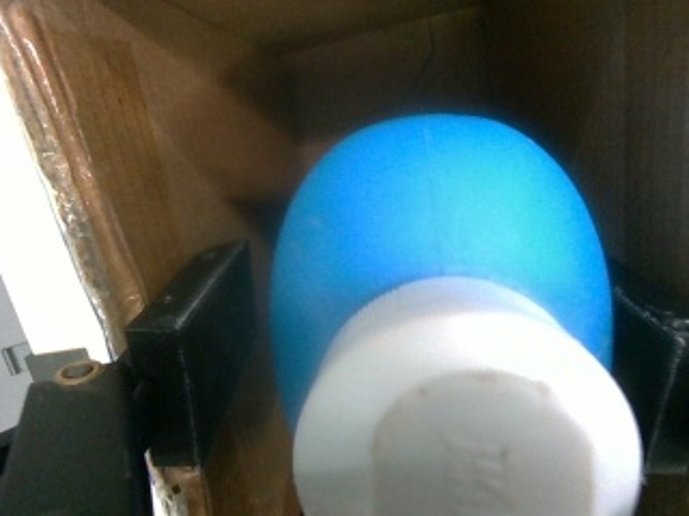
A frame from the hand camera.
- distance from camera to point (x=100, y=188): 8cm
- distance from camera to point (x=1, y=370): 108cm
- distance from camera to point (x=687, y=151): 7cm
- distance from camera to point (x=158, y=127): 10cm
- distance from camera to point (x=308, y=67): 22cm
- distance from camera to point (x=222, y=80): 13cm
